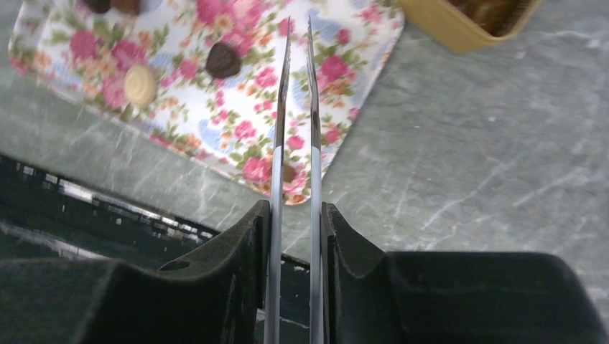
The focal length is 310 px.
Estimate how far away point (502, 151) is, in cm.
32.4
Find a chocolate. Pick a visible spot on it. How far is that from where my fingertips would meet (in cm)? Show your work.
Where the fingertips would meet: pixel (298, 209), depth ≈ 14.9 cm
Chocolate: pixel (222, 64), depth ≈ 28.5 cm
Ahead = object depth - fingertip depth = 28.5 - 14.9 = 13.6 cm
Right of the fingertips ≈ -7.4 cm
Down from the fingertips ≈ -11.6 cm
Total distance = √(ahead² + right² + down²) = √(13.6² + (-7.4)² + (-11.6)²) = 19.3 cm
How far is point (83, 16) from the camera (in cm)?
27.7
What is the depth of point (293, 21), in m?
0.286
